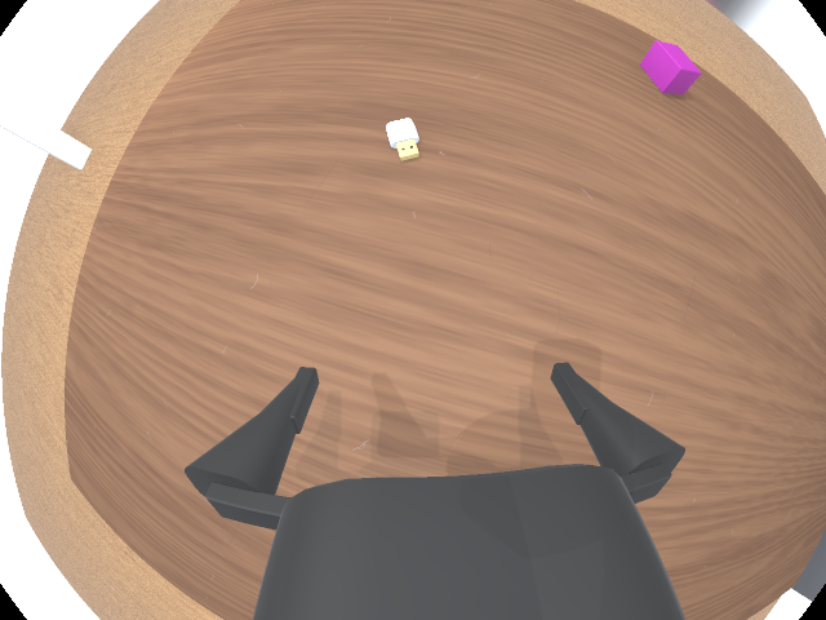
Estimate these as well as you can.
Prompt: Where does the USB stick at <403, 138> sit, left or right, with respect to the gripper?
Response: Left for the USB stick at <403, 138>.

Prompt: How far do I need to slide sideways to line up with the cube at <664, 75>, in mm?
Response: I'd say 227 mm to the right.

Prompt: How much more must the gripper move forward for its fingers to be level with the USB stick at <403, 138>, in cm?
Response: Roughly 10.5 cm ahead of the tips.

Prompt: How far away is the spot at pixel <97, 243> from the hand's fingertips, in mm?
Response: Around 371 mm, I'd say.

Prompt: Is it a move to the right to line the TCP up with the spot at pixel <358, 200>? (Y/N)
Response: N

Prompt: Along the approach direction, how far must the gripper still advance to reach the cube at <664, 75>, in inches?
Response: 5.4 in or so.

